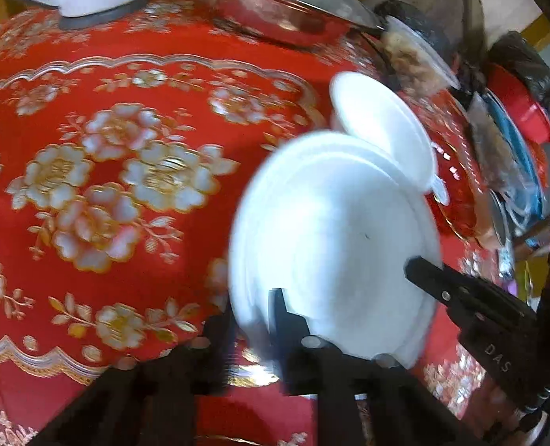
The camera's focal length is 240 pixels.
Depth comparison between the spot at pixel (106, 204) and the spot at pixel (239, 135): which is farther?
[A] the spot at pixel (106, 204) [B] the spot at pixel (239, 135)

B

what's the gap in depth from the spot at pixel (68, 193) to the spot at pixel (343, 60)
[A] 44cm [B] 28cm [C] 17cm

C

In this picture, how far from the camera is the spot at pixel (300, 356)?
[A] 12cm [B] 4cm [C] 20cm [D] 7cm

D

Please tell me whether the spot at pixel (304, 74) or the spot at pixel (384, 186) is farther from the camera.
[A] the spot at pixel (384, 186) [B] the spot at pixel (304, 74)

B

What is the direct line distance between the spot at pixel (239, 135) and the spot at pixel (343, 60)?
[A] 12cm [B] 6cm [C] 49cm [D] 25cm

D

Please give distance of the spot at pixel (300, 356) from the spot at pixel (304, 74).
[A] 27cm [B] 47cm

A

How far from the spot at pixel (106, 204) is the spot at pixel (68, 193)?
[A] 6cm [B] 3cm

B

